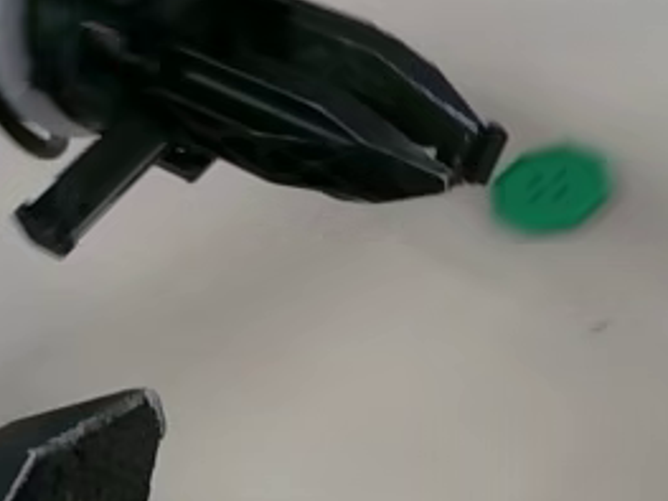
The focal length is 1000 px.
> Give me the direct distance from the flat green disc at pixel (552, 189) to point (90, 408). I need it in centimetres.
31.0 centimetres
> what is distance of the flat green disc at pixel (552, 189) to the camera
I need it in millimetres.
382 millimetres
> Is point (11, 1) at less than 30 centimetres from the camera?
Yes
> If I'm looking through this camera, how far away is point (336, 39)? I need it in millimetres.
227 millimetres
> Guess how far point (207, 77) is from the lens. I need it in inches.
9.0 inches
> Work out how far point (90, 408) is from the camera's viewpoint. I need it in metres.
0.092 metres
